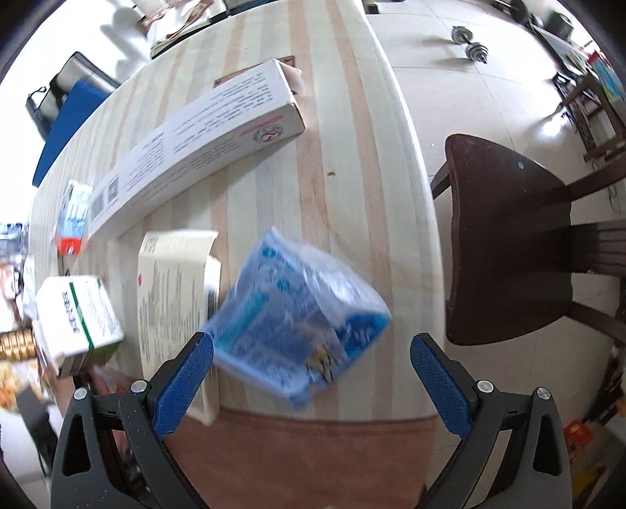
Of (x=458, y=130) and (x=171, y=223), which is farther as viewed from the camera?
(x=458, y=130)

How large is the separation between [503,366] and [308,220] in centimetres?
104.1

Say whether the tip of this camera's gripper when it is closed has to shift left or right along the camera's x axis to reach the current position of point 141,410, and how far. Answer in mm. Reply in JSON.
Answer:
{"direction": "left", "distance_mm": 53}

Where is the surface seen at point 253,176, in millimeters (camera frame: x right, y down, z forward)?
(-41, -65, 168)

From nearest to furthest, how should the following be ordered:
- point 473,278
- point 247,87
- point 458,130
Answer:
point 247,87 < point 473,278 < point 458,130

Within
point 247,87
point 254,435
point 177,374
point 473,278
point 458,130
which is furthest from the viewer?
point 458,130

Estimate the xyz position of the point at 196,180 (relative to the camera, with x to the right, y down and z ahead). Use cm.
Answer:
(-9.2, -6.8, 17.3)

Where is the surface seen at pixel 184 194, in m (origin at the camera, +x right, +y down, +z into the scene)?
(-0.106, -0.059, 0.181)

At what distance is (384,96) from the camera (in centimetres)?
14.8

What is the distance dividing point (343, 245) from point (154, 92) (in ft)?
0.974

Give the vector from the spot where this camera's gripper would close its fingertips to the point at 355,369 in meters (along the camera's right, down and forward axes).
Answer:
(0.030, 0.036, 0.024)

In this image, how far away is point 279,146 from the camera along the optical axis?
0.165 meters

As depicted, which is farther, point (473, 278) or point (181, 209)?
point (473, 278)

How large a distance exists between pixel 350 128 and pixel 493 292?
15.93 inches

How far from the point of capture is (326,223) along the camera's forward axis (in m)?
0.157

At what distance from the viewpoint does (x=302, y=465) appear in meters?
0.158

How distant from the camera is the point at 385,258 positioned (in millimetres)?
150

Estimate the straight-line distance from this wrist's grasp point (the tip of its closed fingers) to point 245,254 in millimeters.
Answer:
74

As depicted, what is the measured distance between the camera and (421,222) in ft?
0.470

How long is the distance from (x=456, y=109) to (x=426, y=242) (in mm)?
1048

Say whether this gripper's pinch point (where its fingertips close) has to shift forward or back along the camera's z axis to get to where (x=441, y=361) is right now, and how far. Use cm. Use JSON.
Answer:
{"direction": "back", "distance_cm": 4.9}

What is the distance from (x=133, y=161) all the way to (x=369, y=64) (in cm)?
21.6

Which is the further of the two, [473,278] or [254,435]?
[473,278]

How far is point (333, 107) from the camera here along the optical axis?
15.6 cm

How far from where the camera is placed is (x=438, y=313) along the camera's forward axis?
0.143m

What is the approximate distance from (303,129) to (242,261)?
0.106 metres

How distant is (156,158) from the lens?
14.3cm
